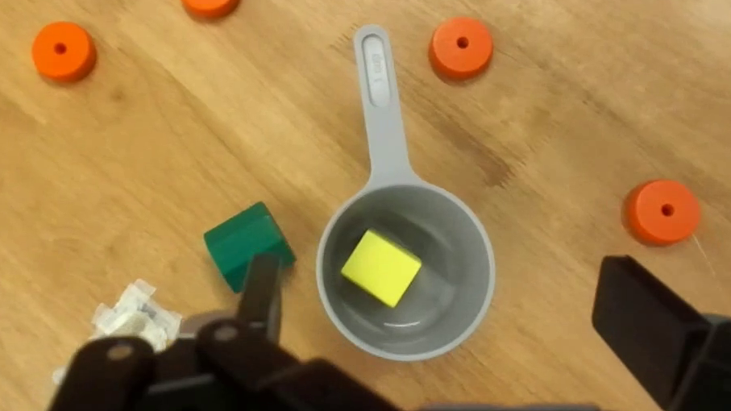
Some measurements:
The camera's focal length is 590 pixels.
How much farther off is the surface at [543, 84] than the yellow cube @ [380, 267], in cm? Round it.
5
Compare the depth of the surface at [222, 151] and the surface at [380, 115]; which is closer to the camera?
surface at [380, 115]
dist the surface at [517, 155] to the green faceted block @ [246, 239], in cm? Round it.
17
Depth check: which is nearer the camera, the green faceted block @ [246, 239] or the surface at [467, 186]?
green faceted block @ [246, 239]
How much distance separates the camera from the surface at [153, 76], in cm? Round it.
35
